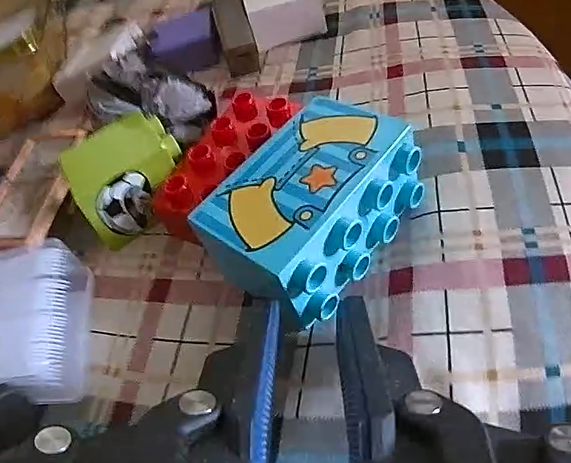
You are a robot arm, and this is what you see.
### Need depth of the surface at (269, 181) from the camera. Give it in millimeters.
Roughly 135 millimeters.

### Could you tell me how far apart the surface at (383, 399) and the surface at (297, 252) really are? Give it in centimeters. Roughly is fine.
Roughly 5 centimeters.

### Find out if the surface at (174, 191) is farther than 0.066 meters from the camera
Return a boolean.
True

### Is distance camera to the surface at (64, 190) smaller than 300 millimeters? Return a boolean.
True

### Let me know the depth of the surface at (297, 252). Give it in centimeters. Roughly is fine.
Roughly 12 centimeters.

